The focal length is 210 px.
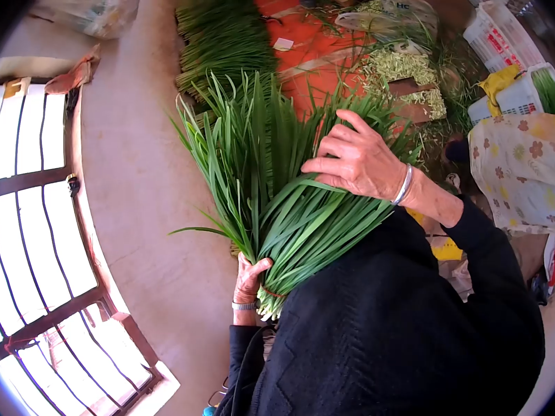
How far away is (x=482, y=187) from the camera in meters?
0.705

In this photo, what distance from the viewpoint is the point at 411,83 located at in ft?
2.748

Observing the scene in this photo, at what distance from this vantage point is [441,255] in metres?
0.897

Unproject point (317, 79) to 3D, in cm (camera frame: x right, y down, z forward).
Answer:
(22.6, -75.7, 107.0)

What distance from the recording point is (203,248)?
1.055 metres

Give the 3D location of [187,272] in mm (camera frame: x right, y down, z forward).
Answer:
(-423, 300, 897)

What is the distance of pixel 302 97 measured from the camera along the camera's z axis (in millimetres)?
1151

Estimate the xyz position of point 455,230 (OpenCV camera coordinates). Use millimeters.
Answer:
(265, 34, 233)

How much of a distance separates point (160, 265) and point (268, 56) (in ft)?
4.426

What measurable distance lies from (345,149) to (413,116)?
1.004 meters

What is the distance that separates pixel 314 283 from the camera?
0.955ft

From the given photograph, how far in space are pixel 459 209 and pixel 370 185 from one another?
150 millimetres

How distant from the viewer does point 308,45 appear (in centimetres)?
111.5

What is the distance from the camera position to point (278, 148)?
0.947ft

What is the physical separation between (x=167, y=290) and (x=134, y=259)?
195 mm

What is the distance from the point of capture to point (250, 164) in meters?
0.279

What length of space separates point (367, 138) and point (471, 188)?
133.7 cm
